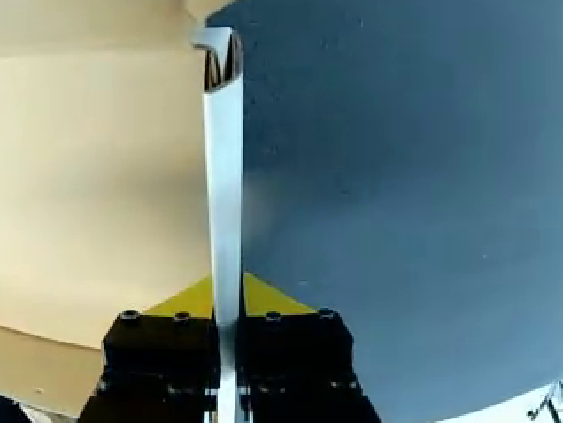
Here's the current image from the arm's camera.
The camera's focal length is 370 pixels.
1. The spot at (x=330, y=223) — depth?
177mm
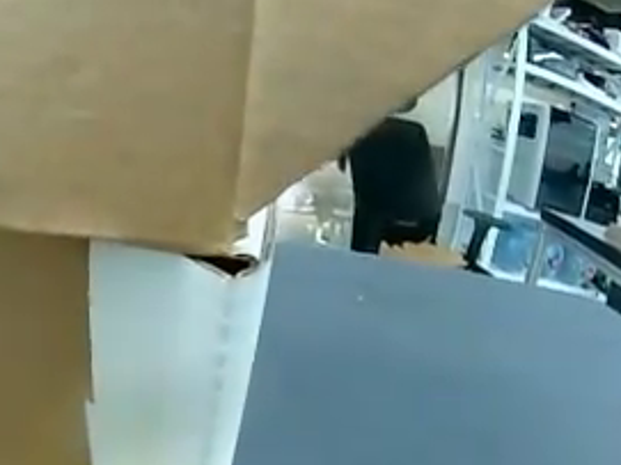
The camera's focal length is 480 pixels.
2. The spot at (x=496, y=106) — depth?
2970mm
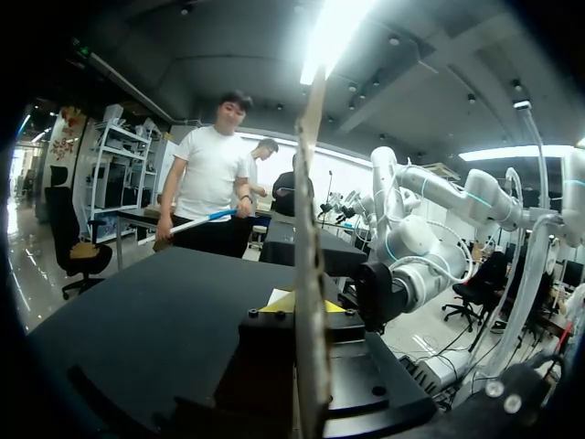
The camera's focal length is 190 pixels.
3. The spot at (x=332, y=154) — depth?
4766mm
